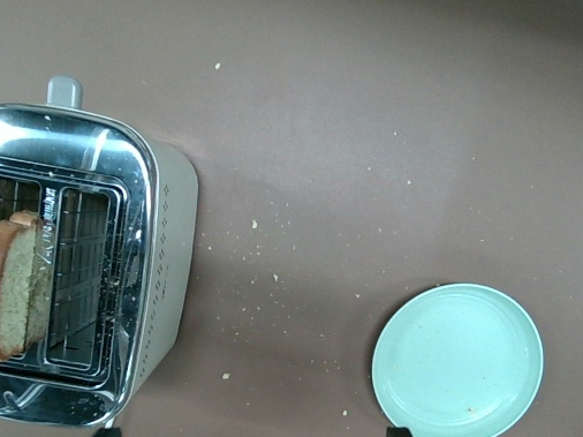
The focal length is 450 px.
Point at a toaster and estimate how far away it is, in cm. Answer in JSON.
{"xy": [112, 193], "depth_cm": 32.9}
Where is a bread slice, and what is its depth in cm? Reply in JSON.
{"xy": [9, 277], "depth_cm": 30.0}
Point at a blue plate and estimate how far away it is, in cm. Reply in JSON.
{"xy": [457, 361], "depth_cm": 53.0}
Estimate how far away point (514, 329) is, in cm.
51.9
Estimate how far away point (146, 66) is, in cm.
48.8
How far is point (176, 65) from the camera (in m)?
0.488
